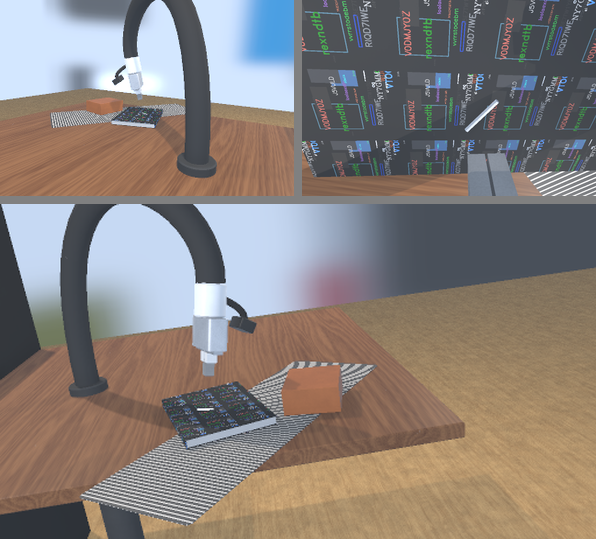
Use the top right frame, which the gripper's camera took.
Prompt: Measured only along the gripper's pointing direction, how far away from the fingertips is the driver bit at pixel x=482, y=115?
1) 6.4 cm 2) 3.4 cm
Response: 1) 6.4 cm

